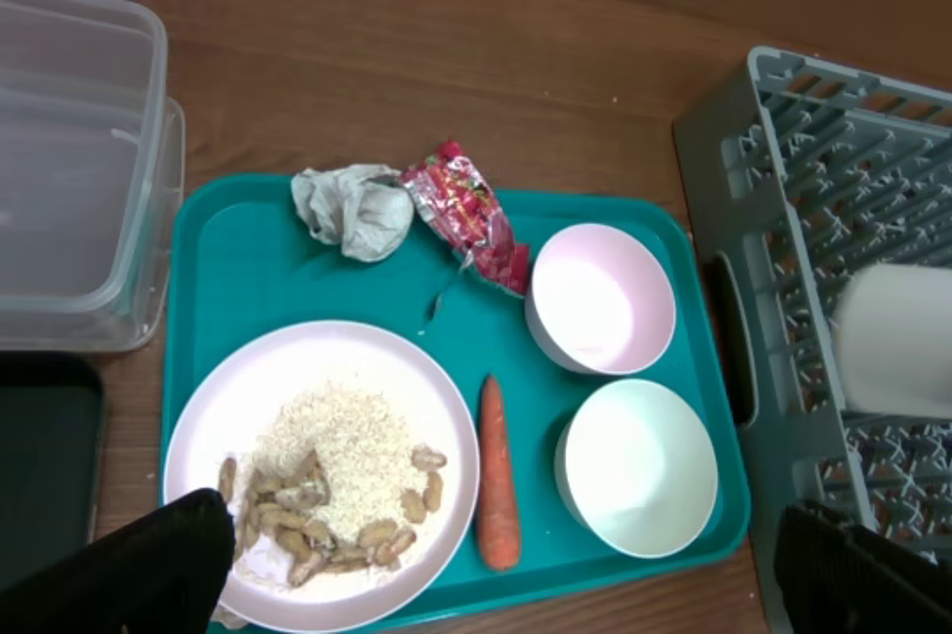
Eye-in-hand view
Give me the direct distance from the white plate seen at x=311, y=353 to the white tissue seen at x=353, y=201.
About 103 mm.
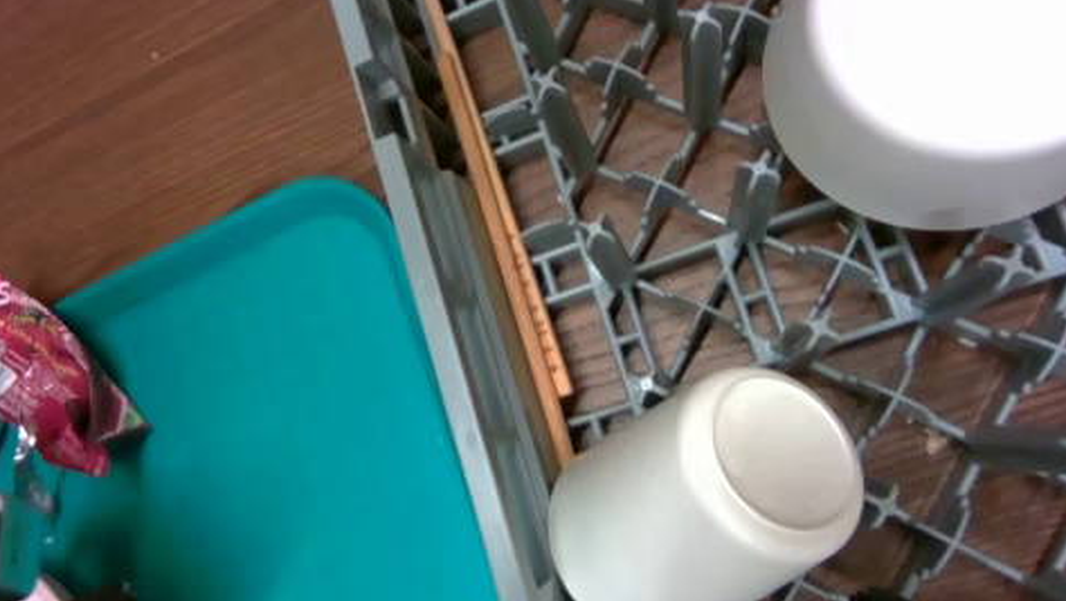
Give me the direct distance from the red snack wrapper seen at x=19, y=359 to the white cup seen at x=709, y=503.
About 359 mm.
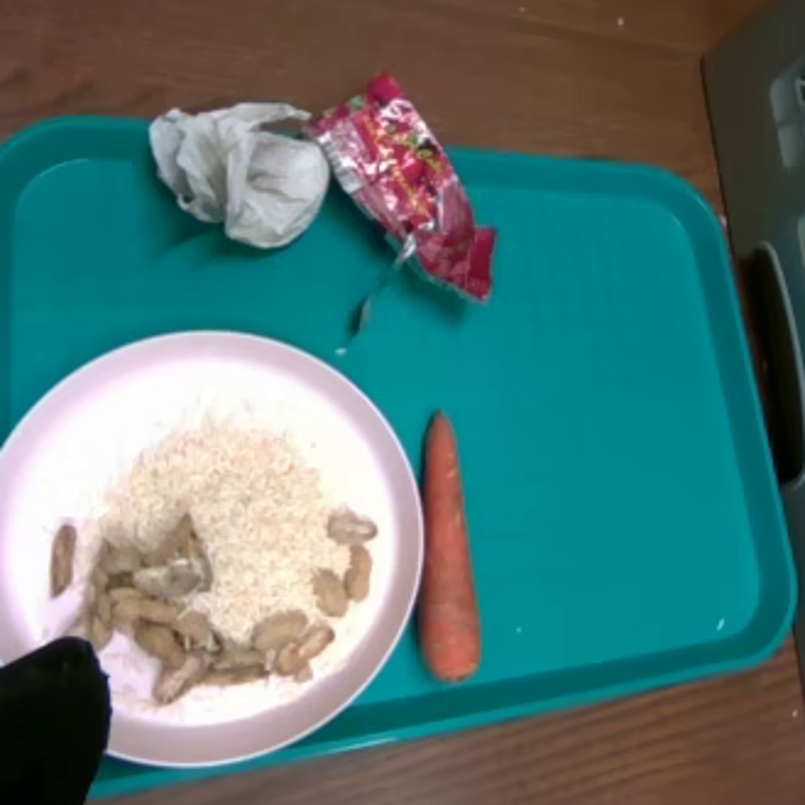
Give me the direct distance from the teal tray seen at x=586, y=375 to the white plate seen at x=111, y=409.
About 250 mm.
